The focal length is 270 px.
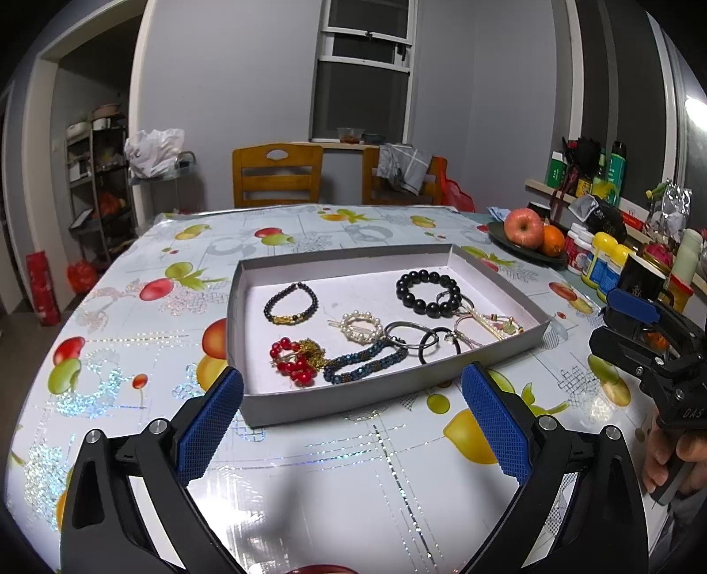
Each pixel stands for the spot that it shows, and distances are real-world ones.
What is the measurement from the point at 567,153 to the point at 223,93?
5.063 ft

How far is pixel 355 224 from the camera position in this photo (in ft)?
1.735

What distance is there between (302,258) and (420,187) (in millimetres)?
1067

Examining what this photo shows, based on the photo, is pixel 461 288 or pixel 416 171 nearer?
pixel 461 288

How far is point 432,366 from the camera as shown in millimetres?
177

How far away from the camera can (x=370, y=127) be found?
1273 mm

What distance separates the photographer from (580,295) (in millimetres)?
360

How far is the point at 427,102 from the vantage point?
3.897 ft

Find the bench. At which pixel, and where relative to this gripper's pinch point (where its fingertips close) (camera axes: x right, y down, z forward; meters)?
[353,476], offset (0.000, 0.077, 0.007)

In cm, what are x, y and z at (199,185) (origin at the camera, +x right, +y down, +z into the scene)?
(-77.4, -53.3, 113.1)

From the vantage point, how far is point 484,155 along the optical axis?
3.954 feet

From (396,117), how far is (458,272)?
1.303 meters

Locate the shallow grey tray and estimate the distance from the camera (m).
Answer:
[309,404], 0.159 m

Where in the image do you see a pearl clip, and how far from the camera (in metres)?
(363, 328), 0.257 metres

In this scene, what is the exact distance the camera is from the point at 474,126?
1217 millimetres

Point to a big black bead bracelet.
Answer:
(427, 293)

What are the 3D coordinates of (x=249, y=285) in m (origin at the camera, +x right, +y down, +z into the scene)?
(-0.122, -0.008, 0.303)

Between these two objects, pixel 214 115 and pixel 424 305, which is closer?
pixel 424 305

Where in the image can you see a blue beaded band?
[364,360]

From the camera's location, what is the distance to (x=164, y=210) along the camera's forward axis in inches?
44.77

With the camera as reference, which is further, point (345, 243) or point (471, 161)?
point (471, 161)

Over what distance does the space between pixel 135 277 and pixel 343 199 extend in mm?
1192
